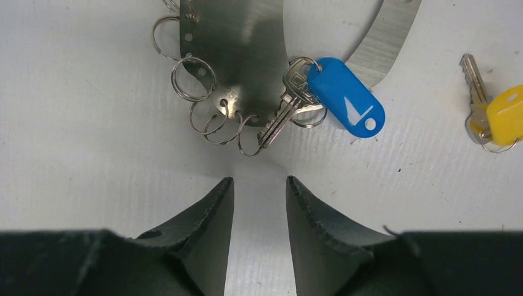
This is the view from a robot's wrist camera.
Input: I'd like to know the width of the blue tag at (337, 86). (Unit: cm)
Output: 2.1
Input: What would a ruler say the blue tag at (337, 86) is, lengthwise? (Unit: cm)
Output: 4.4
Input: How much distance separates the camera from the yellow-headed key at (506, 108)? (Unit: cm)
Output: 13.5
